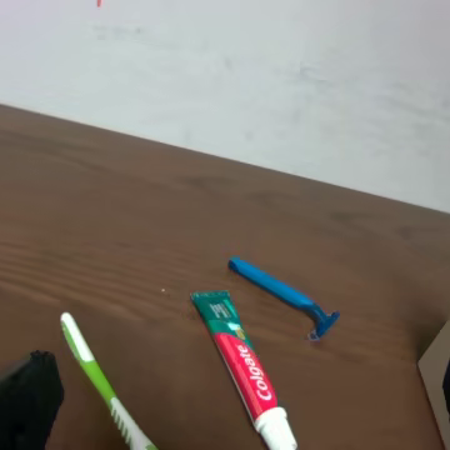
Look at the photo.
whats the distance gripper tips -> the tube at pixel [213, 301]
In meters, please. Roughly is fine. 0.24
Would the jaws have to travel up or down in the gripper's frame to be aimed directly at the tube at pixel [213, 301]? down
